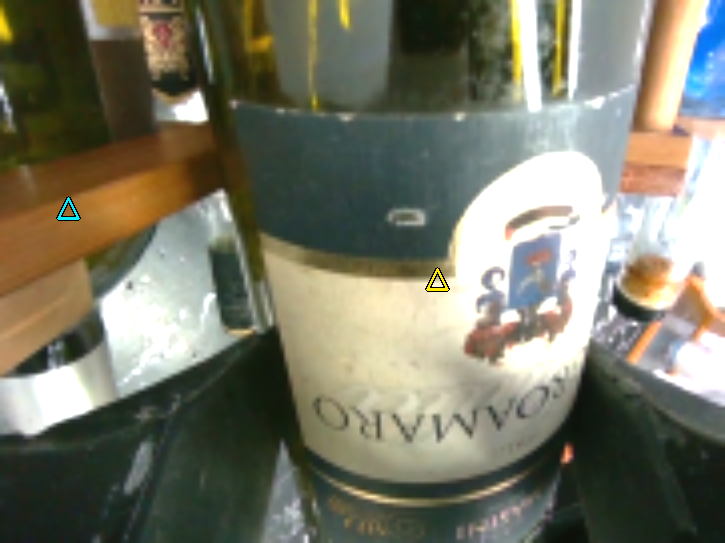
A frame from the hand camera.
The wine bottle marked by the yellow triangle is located 7.7 centimetres from the end effector's fingertips.
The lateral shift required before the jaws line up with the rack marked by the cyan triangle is 4.5 centimetres to the left.
